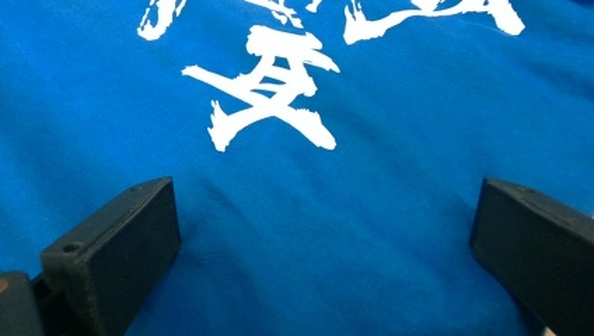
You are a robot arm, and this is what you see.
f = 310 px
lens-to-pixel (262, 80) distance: 12.1 centimetres
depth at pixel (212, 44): 13.1 centimetres
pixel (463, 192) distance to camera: 9.7 centimetres
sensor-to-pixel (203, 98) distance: 11.8 centimetres
